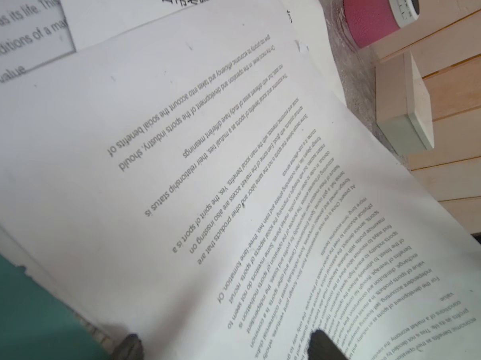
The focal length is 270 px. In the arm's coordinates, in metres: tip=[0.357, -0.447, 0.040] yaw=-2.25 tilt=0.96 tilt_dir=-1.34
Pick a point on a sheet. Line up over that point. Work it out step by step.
Sheet: at (172, 163)
Going straight down, the gripper lands at: (187, 338)
Offset right in the picture ≈ -0.012 m
Offset up in the picture ≈ 0.067 m
Picture right, in the arm's axes = (cos(yaw), sin(yaw)) = (cos(-2.25), sin(-2.25)) = (-0.628, -0.778)
Picture up, in the arm's axes = (-sin(yaw), cos(yaw)) = (0.778, -0.628)
Move = offset right × picture right + offset up × picture up = -0.012 × (-0.628, -0.778) + 0.067 × (0.778, -0.628) = (0.060, -0.033) m
Target = tip + move = (0.357, -0.447) + (0.060, -0.033) = (0.417, -0.480) m
Length of the move = √(0.060² + (-0.033)²) = 0.068 m
Lined up to begin with (within 0.02 m)? 0.068 ≥ 0.02, so no
